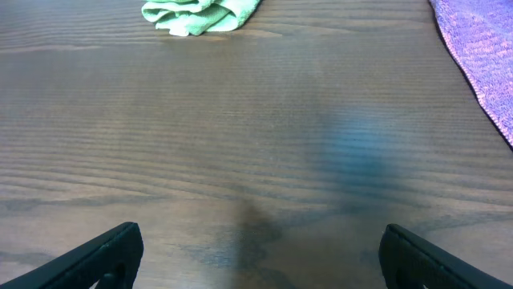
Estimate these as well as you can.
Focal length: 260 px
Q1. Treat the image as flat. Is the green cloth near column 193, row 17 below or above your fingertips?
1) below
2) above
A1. 2)

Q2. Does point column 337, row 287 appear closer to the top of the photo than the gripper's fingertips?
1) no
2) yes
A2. 1)

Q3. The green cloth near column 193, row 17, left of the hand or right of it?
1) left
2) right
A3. 1)

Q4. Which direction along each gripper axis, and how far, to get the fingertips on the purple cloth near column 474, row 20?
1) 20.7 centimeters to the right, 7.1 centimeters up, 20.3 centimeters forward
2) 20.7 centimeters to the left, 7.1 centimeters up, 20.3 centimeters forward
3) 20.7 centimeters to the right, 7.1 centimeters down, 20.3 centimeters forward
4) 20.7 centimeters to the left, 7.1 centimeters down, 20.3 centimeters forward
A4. 1)

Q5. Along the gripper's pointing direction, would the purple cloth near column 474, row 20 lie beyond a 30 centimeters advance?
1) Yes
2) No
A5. 2)

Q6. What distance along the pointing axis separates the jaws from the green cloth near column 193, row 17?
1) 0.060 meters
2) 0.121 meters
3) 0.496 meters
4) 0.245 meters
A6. 4)

